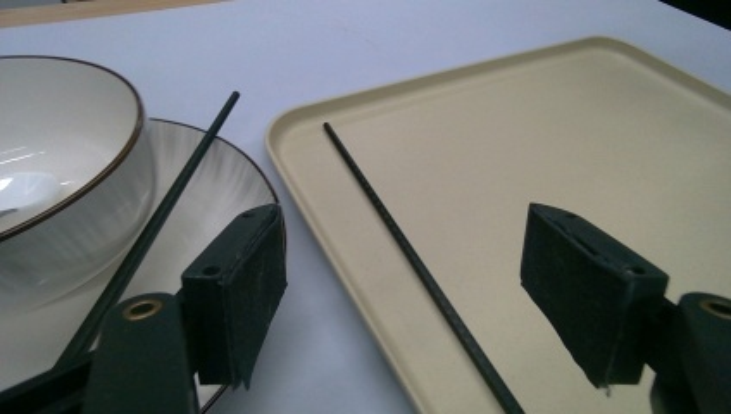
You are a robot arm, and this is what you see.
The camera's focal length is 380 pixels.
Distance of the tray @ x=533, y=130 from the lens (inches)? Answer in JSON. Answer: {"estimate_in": 11.0}
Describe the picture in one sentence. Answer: A gripper's two dark fingers are over a table with a beige tray, white dishes with brown rims, and two dark chopsticks.
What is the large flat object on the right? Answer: A beige tray
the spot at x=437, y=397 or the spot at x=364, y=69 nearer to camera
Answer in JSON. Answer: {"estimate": "spot at x=437, y=397"}
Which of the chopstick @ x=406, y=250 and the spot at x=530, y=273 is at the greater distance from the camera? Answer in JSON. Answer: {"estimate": "chopstick @ x=406, y=250"}
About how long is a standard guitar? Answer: A standard full-size guitar is about one metre long.
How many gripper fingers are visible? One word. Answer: Two
